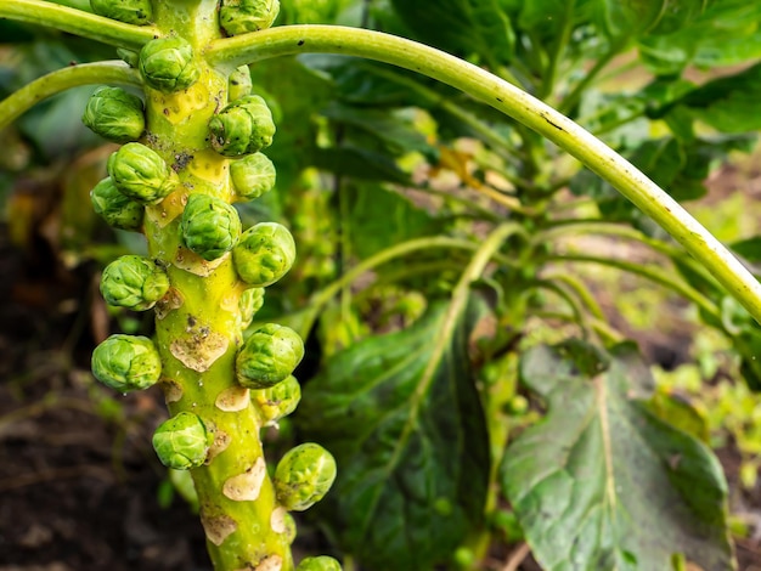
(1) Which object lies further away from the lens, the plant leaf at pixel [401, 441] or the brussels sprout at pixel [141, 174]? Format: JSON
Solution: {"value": "plant leaf"}
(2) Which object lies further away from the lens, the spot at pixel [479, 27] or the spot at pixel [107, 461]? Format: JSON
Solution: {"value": "spot at pixel [107, 461]"}
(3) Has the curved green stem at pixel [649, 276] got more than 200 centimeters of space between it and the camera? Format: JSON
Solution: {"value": false}
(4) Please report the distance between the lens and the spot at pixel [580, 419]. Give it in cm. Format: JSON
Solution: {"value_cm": 90}
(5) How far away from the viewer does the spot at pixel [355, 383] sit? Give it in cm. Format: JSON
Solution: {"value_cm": 95}
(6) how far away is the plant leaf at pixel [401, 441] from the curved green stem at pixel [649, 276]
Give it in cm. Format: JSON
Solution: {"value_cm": 25}
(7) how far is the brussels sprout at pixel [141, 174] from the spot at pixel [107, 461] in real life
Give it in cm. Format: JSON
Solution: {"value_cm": 64}
